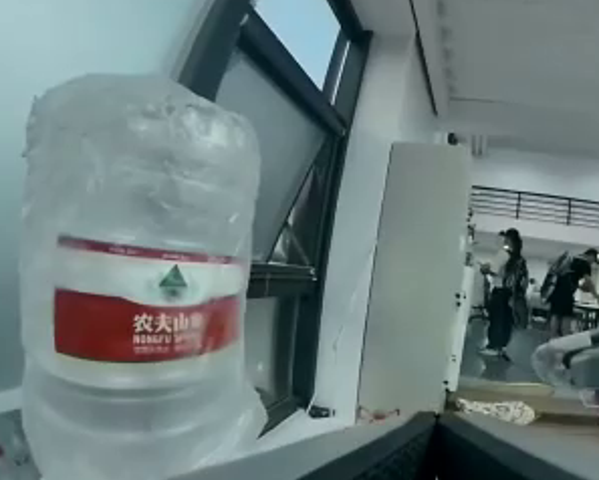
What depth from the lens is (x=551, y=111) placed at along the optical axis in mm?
2072

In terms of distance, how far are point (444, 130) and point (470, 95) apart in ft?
1.444

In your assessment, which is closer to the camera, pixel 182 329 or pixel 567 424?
pixel 182 329

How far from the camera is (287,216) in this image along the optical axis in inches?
66.39

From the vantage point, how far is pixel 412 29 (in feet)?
5.356

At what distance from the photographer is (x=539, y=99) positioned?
2.011m

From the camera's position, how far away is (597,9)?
97.4 cm

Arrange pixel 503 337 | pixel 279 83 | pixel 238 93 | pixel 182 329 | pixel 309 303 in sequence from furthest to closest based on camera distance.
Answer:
pixel 503 337 → pixel 309 303 → pixel 279 83 → pixel 238 93 → pixel 182 329

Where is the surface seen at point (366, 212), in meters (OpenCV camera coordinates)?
(0.331, -0.144, 1.557)

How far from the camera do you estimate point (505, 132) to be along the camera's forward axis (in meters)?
2.371

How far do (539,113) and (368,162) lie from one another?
6.875ft

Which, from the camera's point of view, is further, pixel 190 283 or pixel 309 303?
pixel 309 303

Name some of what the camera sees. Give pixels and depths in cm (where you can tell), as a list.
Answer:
- white pillar (410, 281): 140.1 cm
- big water jug (142, 281)

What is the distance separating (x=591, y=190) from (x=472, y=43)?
15.414ft

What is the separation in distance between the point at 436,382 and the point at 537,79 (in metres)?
2.448

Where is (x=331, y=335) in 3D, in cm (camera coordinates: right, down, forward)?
(14.6, 49.2, 155.3)

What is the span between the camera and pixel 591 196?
3.896 meters

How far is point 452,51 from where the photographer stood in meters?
1.965
